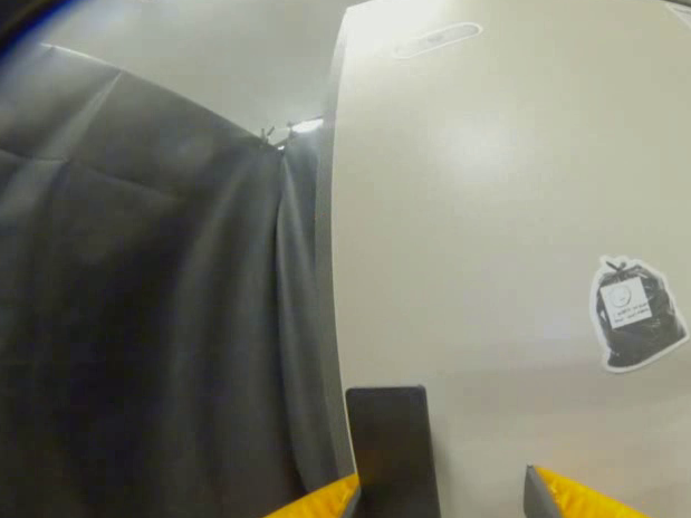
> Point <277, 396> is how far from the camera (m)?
0.724 m.
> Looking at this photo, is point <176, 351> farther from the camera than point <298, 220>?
No.
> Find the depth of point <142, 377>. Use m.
0.564 m.
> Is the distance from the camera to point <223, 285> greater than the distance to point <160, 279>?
Yes.
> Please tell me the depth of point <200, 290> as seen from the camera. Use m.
0.723 m.
